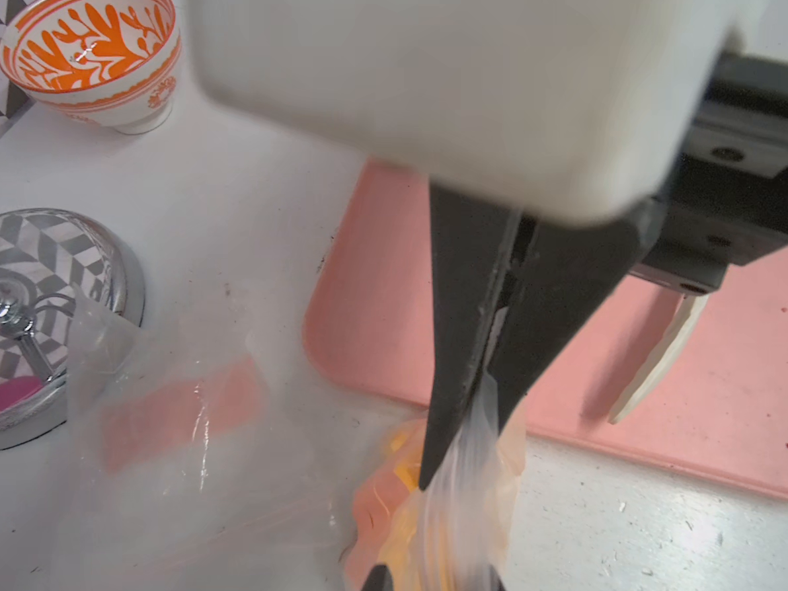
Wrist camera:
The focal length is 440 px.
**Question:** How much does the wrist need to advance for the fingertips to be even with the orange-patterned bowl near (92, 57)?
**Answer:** 335 mm

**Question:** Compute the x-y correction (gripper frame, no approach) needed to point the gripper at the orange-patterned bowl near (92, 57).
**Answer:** left by 248 mm / up by 103 mm

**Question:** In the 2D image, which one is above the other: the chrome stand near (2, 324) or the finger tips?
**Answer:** the chrome stand near (2, 324)

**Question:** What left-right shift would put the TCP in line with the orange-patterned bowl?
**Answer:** left by 248 mm

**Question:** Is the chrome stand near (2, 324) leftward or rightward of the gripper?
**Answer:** left

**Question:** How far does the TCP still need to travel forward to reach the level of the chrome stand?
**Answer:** 173 mm

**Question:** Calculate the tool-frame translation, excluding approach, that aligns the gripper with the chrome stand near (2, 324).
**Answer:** left by 243 mm / down by 35 mm

